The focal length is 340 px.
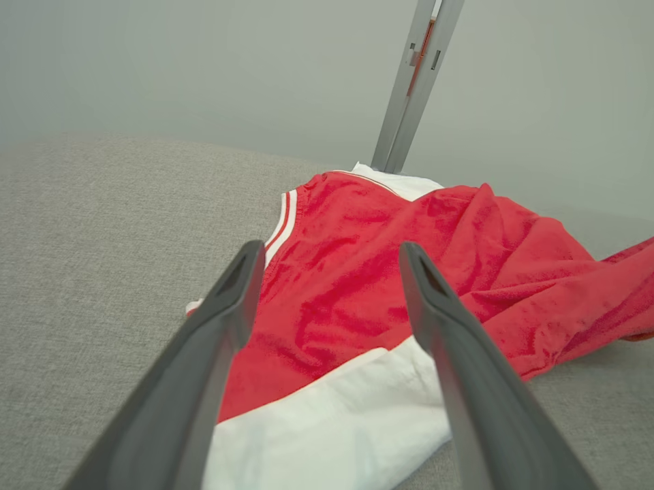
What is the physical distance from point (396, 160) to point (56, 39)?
720 mm

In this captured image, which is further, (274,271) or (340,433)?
(274,271)

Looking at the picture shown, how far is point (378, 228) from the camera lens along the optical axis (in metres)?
0.306

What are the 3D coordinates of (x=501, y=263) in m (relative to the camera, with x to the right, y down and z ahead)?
(0.143, 0.014, 0.274)

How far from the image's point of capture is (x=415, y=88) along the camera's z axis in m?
0.660

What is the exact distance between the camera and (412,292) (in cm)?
9.2

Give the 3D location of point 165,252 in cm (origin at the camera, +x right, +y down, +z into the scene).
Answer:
(-12.1, 0.6, 24.6)

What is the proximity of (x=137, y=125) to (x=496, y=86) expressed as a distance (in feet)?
2.476

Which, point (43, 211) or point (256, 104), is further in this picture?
point (256, 104)

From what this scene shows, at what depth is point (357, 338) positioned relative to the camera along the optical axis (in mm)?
213

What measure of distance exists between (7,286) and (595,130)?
3.266 feet

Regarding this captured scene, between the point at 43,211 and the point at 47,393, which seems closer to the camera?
the point at 47,393

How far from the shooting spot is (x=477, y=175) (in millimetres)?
784

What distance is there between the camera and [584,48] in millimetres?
616

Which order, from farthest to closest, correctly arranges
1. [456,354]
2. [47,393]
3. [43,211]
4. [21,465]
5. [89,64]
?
[89,64] > [43,211] > [47,393] > [21,465] > [456,354]

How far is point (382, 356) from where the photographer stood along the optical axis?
18.1 cm

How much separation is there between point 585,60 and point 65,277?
35.01 inches

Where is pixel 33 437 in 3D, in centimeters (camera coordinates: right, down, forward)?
(-13.8, 9.1, 14.9)

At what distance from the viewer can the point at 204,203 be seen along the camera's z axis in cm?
30.2

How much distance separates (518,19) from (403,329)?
26.25 inches

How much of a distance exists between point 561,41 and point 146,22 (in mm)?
777

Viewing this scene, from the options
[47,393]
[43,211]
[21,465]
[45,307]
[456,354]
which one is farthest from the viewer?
[43,211]

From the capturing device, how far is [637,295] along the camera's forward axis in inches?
8.57
